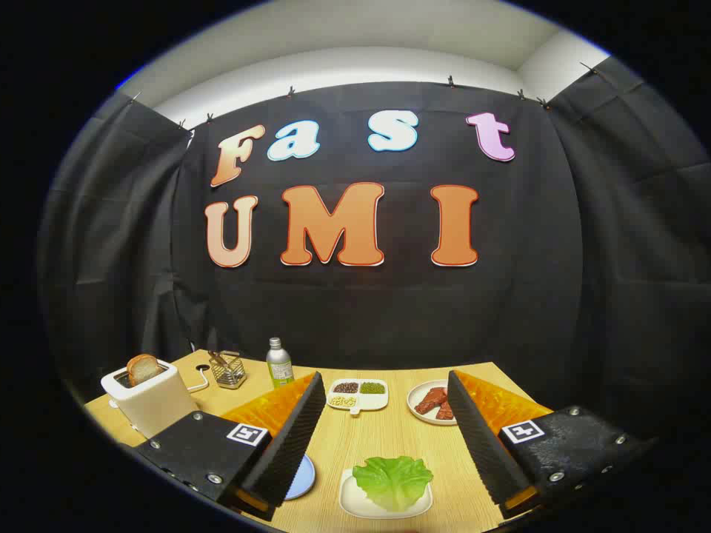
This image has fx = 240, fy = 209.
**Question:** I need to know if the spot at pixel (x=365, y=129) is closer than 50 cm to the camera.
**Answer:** No

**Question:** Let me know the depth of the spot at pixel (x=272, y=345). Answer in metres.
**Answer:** 0.557 m

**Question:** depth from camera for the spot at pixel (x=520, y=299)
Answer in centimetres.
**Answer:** 71.7 cm

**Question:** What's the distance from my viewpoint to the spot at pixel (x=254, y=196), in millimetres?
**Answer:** 891 mm

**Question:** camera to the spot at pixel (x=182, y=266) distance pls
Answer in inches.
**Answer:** 38.5 in

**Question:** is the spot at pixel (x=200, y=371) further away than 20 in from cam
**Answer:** Yes

